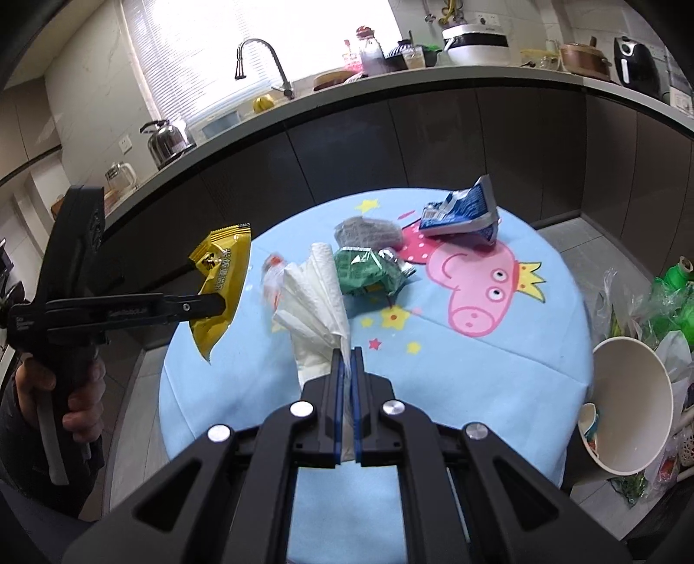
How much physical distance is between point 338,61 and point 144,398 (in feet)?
6.718

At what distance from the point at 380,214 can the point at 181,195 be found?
2.619 feet

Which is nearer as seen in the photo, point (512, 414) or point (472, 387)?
point (512, 414)

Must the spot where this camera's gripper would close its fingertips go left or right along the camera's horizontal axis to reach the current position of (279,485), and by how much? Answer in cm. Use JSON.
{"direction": "left", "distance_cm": 1.7}

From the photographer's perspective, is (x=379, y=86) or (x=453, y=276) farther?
(x=379, y=86)

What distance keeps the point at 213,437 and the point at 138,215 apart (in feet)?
3.804

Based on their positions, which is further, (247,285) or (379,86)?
(379,86)

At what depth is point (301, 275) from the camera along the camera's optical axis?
0.143m

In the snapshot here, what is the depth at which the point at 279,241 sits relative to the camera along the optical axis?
476 millimetres

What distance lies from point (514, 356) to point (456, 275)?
0.119 m

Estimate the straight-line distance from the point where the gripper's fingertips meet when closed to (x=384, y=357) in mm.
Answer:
119

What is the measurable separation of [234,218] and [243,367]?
0.776 meters

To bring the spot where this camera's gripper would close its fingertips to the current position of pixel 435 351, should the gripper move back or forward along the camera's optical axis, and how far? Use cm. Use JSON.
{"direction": "forward", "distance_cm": 9.7}

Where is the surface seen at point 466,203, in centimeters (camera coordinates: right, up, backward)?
(13.7, 9.9, -27.7)

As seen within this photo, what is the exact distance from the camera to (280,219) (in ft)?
3.061

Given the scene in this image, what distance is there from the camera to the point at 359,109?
71.2 centimetres

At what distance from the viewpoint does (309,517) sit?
14.6 centimetres

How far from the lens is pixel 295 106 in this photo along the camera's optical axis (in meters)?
0.677

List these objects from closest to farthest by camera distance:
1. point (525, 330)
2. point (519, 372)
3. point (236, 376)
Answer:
point (519, 372)
point (525, 330)
point (236, 376)

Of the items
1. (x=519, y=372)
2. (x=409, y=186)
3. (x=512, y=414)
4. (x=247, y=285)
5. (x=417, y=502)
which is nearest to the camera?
(x=417, y=502)

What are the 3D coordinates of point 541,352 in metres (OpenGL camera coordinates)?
(0.170, -0.056, -0.183)

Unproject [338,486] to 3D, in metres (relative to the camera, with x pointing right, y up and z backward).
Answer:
(-0.007, -0.150, -0.163)

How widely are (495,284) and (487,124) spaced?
0.865 meters

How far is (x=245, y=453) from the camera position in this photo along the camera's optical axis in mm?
64

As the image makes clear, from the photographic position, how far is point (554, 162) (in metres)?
0.846

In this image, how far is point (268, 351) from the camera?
28.8 centimetres

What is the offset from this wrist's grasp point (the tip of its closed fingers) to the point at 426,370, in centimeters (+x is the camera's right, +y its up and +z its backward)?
(6.7, -3.4, -8.7)
